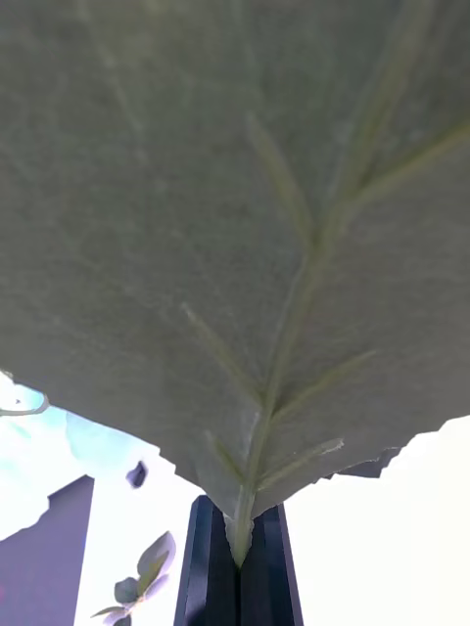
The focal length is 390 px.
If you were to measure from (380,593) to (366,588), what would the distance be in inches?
0.54

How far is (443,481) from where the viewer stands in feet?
1.447

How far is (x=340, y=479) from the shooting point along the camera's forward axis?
515mm

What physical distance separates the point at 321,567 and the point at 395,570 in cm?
7.7

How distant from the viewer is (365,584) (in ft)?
1.251

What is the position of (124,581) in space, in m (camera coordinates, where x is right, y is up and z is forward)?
(-0.144, -0.368, 0.523)

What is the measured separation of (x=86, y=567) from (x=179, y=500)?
0.549 ft

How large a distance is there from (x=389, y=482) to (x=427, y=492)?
4.6cm

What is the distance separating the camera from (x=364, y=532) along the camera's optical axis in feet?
1.412

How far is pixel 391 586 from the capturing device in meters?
0.369

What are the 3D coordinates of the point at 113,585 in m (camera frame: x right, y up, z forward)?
(-0.163, -0.380, 0.532)

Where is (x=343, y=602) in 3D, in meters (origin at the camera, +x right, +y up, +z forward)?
(0.112, -0.285, 0.376)

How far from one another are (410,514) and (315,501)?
120 mm

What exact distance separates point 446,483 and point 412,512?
2.12 inches

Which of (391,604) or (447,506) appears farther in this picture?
(447,506)

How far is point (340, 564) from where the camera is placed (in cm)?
41.0

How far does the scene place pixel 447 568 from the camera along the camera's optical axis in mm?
360

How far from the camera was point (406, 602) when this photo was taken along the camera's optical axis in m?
0.351

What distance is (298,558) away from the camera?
0.440m
